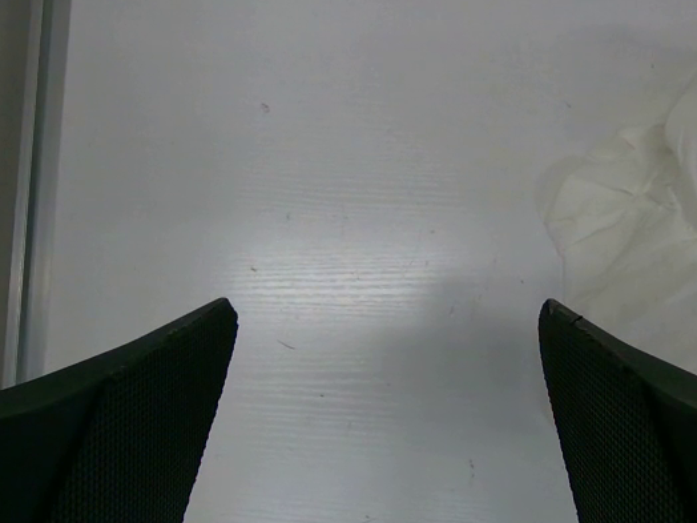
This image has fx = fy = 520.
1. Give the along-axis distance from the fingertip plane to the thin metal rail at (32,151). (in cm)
~22.2 centimeters
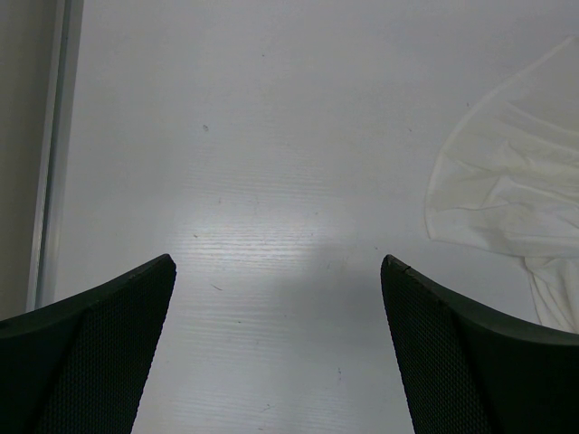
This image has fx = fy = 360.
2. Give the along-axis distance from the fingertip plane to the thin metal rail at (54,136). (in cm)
~24.5 centimeters
